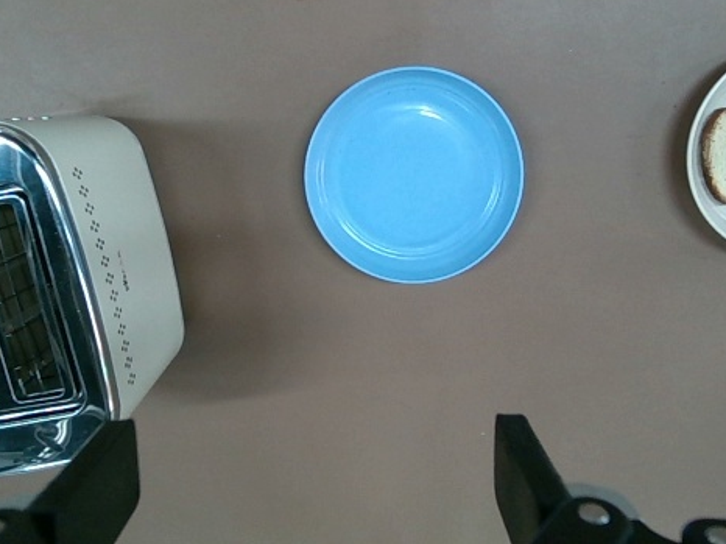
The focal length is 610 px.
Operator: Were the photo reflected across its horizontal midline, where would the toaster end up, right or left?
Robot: left
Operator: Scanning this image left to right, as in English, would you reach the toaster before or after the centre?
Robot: before
